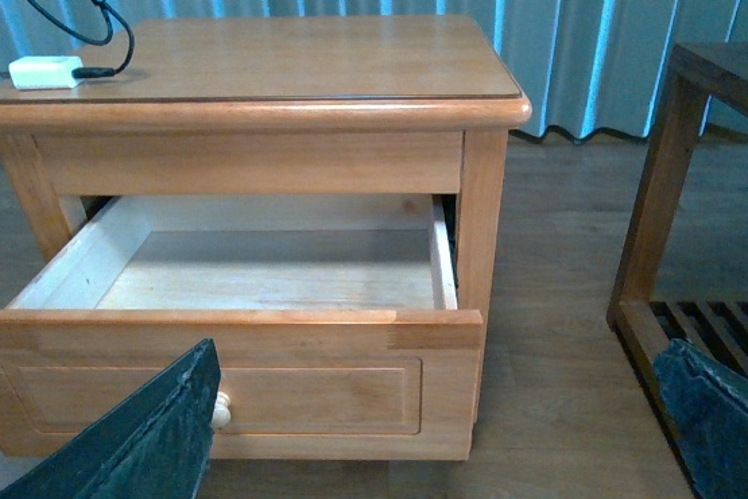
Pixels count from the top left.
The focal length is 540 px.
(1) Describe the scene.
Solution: A small wooden cabinet stands with its empty drawer pulled out, and a white device with a black cable sits on top. Part of a dark wooden piece of furniture with a slatted lower shelf is on the right. Blue-grey curtains hang in the background, and two dark teal gripper fingers show at the bottom.
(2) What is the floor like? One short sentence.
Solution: The floor looks like greyish-brown wood planks.
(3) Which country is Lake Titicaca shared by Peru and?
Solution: Bolivia
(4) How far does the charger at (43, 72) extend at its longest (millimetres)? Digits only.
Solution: 52
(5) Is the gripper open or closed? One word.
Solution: Open
